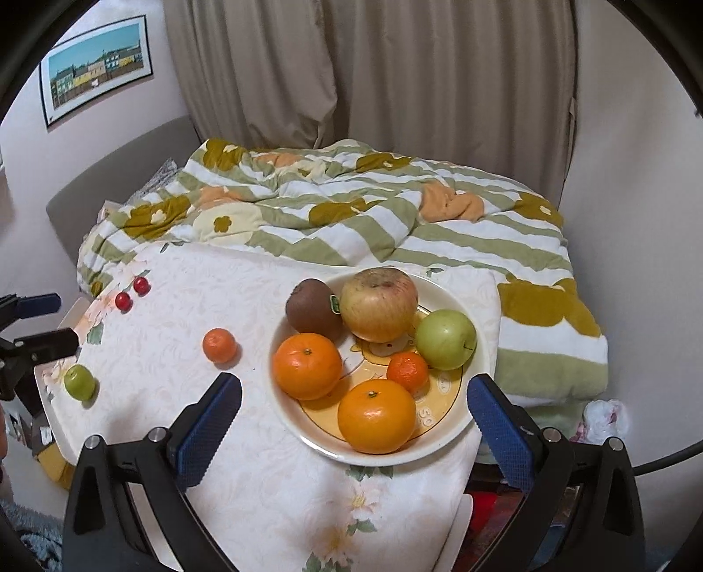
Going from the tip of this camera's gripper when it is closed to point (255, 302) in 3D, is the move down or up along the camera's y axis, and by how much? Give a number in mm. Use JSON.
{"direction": "up", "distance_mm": 35}

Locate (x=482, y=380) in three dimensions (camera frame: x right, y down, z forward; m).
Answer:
(0.053, 0.032, 0.098)

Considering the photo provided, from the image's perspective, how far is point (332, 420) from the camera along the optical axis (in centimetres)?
21.3

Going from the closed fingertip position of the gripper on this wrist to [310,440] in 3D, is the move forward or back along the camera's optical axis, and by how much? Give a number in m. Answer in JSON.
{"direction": "forward", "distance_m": 0.049}

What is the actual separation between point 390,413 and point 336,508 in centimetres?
9.7

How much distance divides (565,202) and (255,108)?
159.5 cm

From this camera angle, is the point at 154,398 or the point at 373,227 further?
the point at 373,227

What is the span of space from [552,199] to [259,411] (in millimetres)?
1358

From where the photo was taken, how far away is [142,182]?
1053 mm

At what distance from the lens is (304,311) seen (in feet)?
0.77

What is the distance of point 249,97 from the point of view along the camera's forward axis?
1069 millimetres

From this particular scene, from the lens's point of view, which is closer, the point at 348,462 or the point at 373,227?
the point at 348,462

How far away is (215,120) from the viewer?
1.25 meters

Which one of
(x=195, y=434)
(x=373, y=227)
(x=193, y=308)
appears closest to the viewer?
(x=195, y=434)

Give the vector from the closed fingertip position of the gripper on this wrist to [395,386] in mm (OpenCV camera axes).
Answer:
(30, 25, 56)

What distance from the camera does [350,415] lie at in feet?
0.58

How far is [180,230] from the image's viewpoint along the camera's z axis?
81.5cm

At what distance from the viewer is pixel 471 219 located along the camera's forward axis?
2.396 ft

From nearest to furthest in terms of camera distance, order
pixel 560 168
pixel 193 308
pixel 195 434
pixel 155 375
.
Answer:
pixel 195 434 → pixel 155 375 → pixel 193 308 → pixel 560 168

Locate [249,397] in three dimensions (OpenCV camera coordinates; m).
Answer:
(-0.100, 0.094, 0.238)

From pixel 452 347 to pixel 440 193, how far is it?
0.70m

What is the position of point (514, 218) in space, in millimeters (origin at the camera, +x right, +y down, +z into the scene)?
(515, -262, 716)

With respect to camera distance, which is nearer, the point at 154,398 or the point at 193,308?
the point at 154,398

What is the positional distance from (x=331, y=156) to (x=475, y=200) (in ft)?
2.21

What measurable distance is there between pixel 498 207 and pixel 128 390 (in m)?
1.00

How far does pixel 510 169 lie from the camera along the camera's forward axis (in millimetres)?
1058

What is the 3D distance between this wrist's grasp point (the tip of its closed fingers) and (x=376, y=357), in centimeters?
12.7
